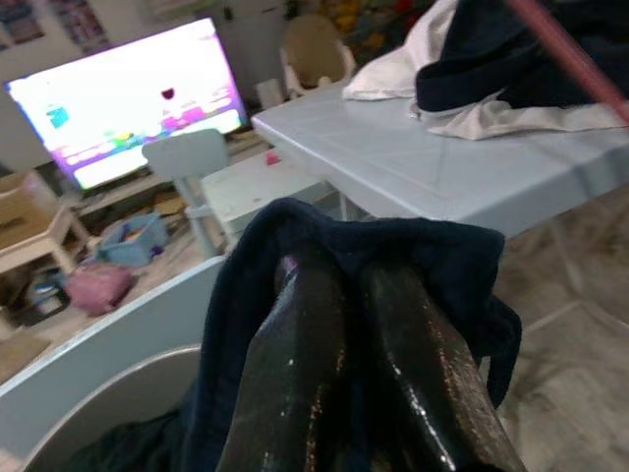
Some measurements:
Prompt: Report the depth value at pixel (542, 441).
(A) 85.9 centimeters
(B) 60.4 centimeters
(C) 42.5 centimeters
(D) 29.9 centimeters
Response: A

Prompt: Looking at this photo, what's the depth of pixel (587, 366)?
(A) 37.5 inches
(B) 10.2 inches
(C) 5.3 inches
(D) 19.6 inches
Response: A

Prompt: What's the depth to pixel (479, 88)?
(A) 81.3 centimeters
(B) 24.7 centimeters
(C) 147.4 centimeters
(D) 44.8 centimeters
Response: D

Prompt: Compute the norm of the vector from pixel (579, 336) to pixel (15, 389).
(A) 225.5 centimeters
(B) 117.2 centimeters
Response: B

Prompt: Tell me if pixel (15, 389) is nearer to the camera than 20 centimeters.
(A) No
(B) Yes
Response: A

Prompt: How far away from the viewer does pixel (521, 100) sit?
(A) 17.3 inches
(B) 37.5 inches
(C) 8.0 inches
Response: A

